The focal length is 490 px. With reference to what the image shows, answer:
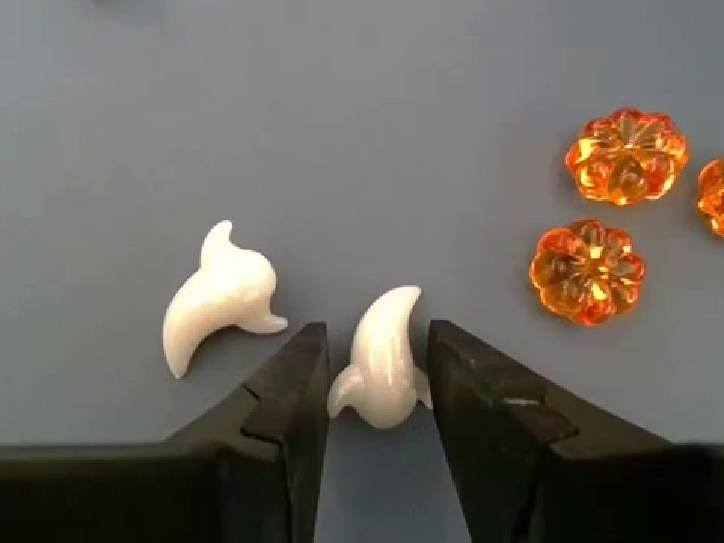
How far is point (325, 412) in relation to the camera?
0.094 m

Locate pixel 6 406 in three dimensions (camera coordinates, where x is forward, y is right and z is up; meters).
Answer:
(0.102, -0.078, -0.030)

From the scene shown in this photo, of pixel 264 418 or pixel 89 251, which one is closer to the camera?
pixel 264 418

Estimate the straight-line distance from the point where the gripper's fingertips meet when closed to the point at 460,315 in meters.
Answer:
0.021

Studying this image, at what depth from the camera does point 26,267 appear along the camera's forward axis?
0.109m

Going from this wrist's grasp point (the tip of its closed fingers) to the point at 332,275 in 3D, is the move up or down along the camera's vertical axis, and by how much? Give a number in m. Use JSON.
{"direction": "up", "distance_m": 0.018}

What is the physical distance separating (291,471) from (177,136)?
88 millimetres

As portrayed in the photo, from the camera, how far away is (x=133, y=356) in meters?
0.106

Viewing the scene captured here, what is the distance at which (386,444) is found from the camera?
0.106 m

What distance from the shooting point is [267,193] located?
0.381ft

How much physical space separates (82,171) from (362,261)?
0.234 feet

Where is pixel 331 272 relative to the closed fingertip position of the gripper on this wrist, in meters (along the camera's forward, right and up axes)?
(0.003, -0.010, 0.019)

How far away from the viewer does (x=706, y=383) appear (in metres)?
0.113

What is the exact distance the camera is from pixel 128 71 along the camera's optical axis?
0.397 ft

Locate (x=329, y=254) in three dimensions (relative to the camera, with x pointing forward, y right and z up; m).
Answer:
(0.114, -0.008, 0.004)

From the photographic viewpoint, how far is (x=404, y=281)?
11.4 cm

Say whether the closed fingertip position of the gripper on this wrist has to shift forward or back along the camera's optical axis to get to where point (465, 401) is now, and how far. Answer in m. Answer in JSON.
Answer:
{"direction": "back", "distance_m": 0.025}

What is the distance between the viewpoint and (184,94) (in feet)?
0.395

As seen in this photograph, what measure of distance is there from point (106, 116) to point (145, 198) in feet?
0.080

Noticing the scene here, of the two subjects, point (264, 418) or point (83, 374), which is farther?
point (83, 374)

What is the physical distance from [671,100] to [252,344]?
0.119 meters

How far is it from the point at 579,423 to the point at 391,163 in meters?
0.074

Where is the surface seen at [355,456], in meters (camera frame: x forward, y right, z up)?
(0.105, -0.002, -0.039)

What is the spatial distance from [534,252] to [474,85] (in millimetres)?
45

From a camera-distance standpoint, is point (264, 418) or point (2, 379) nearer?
point (264, 418)
